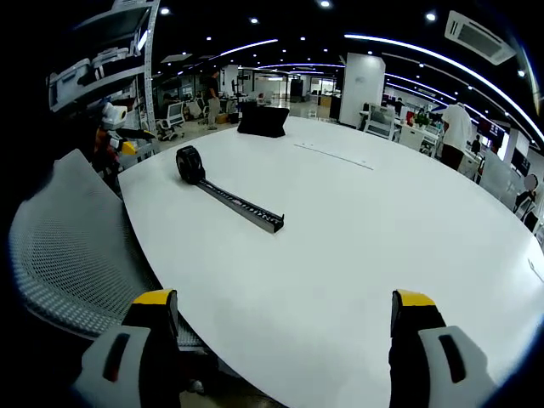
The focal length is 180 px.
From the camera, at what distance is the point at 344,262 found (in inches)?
9.66

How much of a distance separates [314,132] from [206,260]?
0.818 metres

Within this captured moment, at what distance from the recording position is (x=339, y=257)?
253 millimetres

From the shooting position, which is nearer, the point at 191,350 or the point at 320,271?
the point at 191,350

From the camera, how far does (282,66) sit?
4.840m

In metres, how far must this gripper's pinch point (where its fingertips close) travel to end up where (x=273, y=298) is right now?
0.090

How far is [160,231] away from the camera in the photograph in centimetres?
27.9

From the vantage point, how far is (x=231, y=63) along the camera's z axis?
15.538 feet

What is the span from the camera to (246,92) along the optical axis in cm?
502.4

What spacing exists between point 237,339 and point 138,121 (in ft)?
6.050

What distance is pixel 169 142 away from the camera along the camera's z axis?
10.570 feet

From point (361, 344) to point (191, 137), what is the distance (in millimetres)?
4152

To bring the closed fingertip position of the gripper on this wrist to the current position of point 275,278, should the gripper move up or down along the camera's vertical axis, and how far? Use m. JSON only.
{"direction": "down", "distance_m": 0.030}

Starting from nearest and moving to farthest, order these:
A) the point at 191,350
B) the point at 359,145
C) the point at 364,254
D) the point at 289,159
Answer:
the point at 191,350 → the point at 364,254 → the point at 289,159 → the point at 359,145

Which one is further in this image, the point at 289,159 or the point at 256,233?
the point at 289,159

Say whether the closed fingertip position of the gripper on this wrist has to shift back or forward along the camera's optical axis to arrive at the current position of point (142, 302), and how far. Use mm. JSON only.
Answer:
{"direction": "back", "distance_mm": 50}

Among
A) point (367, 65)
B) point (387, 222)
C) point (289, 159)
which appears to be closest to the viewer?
point (387, 222)

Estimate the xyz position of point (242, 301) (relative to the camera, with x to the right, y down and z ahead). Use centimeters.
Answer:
(-4.3, 11.2, 19.5)

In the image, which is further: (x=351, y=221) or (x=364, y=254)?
(x=351, y=221)

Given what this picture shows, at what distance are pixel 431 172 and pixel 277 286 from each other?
0.832 m

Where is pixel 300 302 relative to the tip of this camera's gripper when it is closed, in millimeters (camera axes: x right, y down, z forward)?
(23, 52, 72)

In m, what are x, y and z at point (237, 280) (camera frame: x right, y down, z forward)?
(-0.053, 0.094, 0.218)

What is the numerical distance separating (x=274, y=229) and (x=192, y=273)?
0.143 m

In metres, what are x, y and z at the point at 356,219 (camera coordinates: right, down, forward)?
(0.149, 0.021, 0.322)

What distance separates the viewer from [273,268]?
237 mm

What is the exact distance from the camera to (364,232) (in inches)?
11.63

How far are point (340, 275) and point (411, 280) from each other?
0.414 feet
